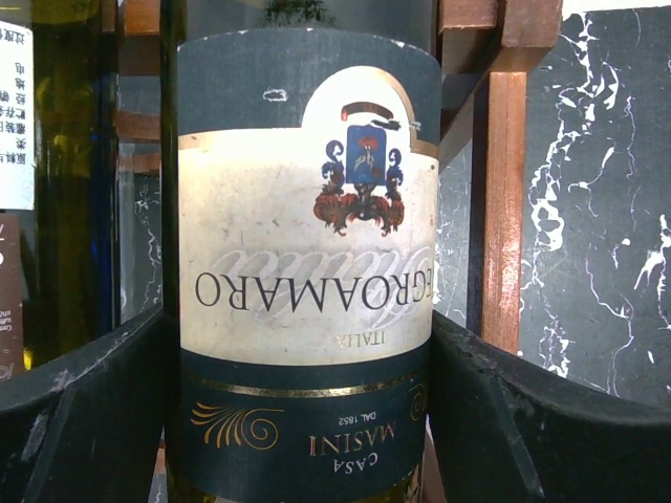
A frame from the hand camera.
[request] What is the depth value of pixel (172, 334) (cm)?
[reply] 11 centimetres from the camera.
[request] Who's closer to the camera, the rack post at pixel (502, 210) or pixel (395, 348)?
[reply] Pixel (395, 348) is the nearer one.
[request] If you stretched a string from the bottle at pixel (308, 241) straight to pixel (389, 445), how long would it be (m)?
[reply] Roughly 0.05 metres.
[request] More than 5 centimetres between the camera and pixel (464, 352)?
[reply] yes
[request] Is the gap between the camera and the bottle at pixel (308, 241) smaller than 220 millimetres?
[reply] yes
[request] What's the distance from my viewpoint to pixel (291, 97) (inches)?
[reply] About 4 inches.
